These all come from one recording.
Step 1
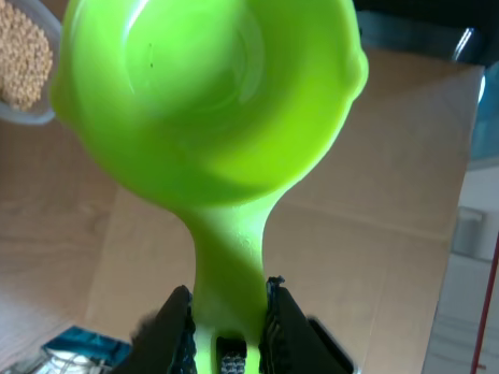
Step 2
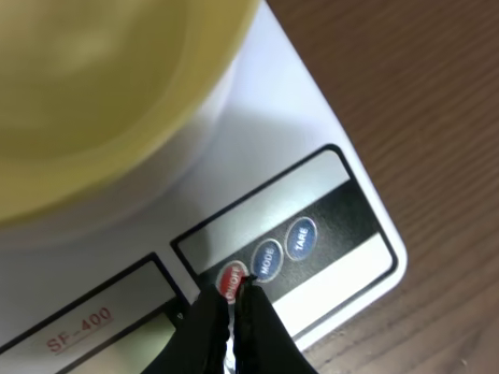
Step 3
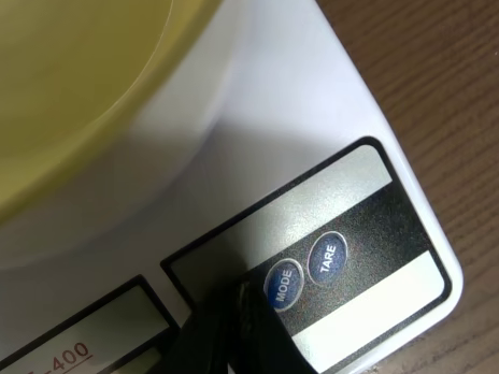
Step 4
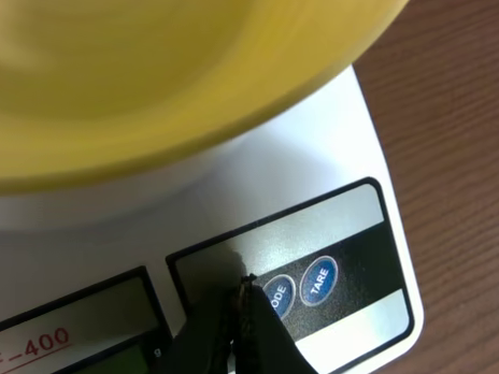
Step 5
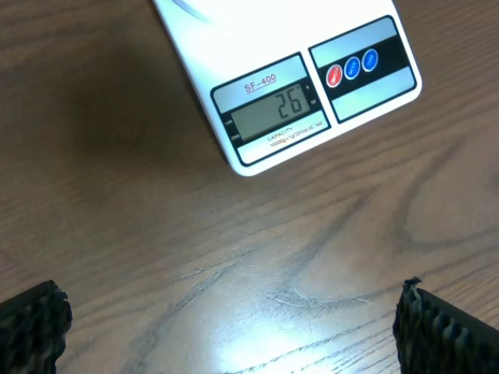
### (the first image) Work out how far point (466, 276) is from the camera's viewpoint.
I'd estimate 2.449 metres.

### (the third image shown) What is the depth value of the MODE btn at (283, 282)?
Roughly 0.098 metres from the viewpoint.

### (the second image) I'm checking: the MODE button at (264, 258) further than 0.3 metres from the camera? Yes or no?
no

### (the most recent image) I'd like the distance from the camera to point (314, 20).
Point (314, 20) sits about 0.236 metres away.

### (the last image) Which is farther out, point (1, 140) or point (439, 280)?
Point (439, 280) is deeper.

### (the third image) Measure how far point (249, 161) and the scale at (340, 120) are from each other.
0.027 metres or so.

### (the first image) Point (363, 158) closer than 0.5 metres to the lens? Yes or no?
no

